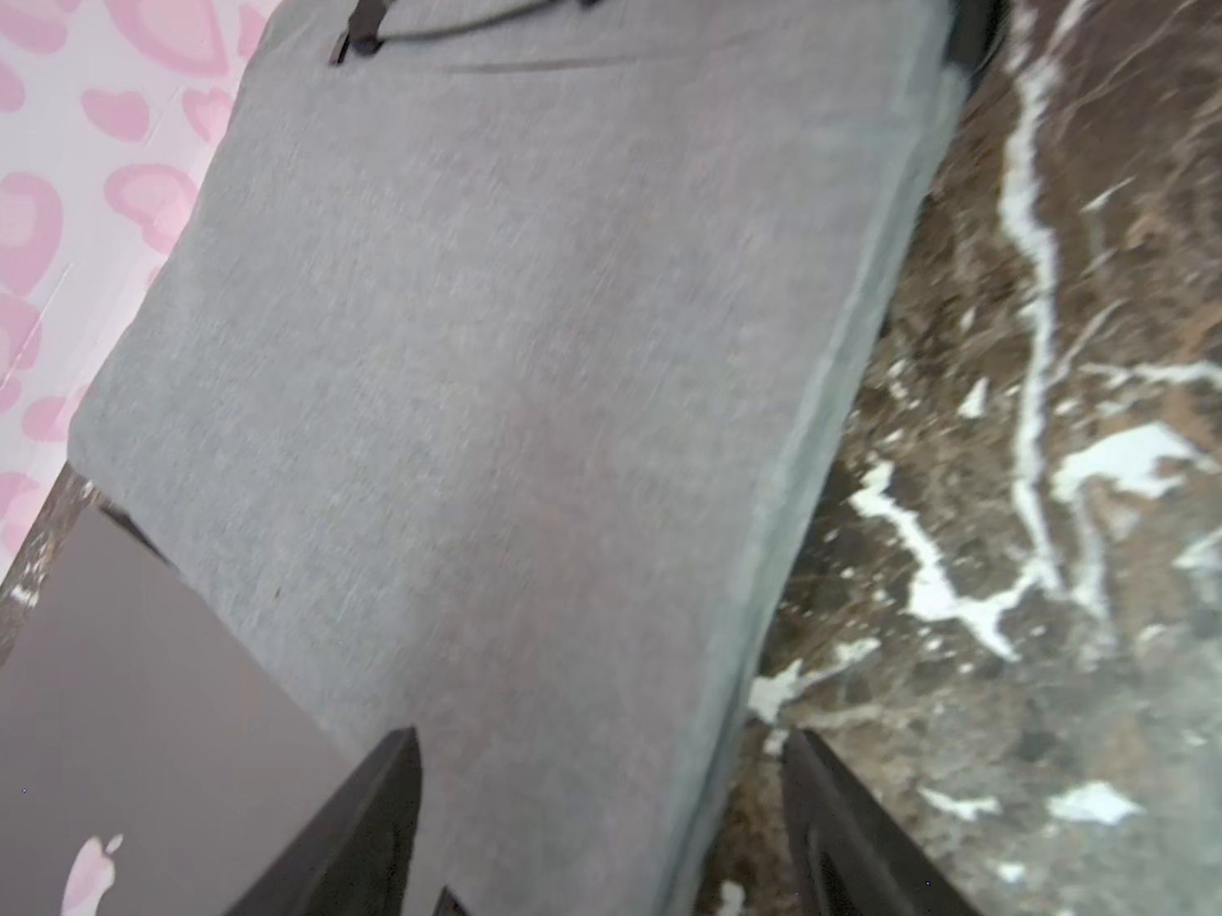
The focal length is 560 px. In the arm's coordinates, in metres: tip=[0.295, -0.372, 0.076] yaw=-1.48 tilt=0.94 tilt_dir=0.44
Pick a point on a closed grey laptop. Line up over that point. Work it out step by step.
Closed grey laptop: at (108, 705)
Going straight down, the gripper lands at: (702, 731)
Offset right in the image ≈ -0.271 m
Offset up in the image ≈ 0.005 m
Image right, in the arm's axes = (cos(yaw), sin(yaw)) = (cos(-1.48), sin(-1.48)) = (0.091, -0.996)
Image up, in the arm's axes = (-sin(yaw), cos(yaw)) = (0.996, 0.091)
Move = offset right × image right + offset up × image up = -0.271 × (0.091, -0.996) + 0.005 × (0.996, 0.091) = (-0.020, 0.270) m
Target = tip + move = (0.295, -0.372) + (-0.020, 0.270) = (0.275, -0.102) m
Distance to move = √((-0.020)² + 0.270²) = 0.271 m
Lined up already (within 0.02 m)? 0.271 ≥ 0.02, so no
